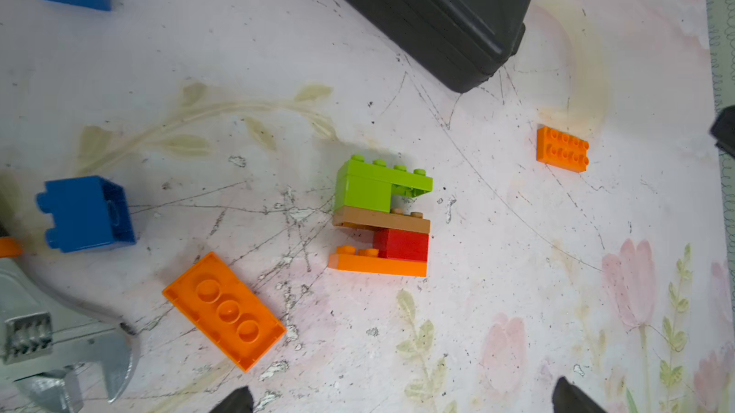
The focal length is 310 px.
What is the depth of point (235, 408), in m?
0.085
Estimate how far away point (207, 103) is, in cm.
19.5
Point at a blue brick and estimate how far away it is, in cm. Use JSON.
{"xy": [88, 213], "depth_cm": 14.5}
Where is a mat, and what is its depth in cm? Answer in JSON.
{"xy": [496, 296], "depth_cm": 28.4}
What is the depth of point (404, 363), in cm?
24.2
